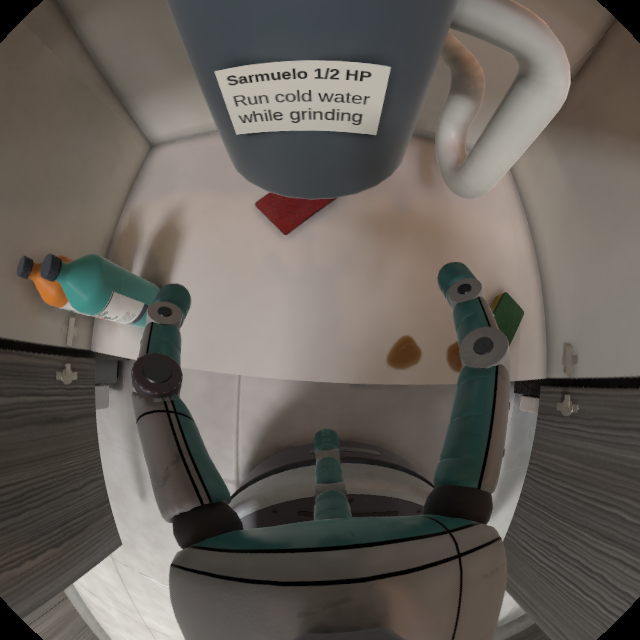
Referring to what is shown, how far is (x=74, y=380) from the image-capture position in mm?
353

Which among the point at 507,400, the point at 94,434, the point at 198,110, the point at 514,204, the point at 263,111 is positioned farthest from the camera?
the point at 514,204

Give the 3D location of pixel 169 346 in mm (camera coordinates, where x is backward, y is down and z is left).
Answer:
(-69, 8, 46)

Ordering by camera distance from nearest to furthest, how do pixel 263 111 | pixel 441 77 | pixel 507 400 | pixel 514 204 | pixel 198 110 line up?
pixel 507 400
pixel 263 111
pixel 441 77
pixel 198 110
pixel 514 204

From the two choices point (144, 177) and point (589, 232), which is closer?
point (589, 232)

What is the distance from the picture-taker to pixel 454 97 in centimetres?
17.3

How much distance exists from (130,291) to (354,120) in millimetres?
394

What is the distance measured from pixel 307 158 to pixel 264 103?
0.043m

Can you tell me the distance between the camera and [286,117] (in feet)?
0.301

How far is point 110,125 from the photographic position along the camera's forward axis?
1.064 ft

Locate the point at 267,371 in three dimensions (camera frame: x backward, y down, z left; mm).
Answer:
(-406, 84, 86)

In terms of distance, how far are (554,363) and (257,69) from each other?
638mm

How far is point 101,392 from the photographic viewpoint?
0.475m

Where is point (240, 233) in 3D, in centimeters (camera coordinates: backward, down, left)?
(-44.8, -16.4, 15.0)

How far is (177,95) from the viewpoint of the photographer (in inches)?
14.16

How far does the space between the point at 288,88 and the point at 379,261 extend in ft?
1.246

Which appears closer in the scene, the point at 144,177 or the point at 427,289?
the point at 427,289

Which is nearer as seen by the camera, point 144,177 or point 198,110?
point 198,110

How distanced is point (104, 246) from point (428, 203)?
2.413 feet

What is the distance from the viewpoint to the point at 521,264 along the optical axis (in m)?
0.436

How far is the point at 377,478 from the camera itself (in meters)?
0.329

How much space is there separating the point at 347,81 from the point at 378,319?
371 mm

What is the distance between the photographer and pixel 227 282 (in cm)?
43.2
